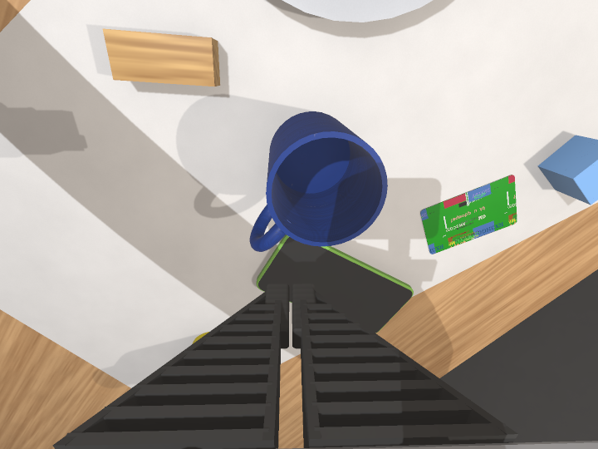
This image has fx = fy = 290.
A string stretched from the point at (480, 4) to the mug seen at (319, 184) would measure 6.4 inches.
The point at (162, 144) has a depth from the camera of 8.8 inches.
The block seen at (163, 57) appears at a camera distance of 7.0 inches.
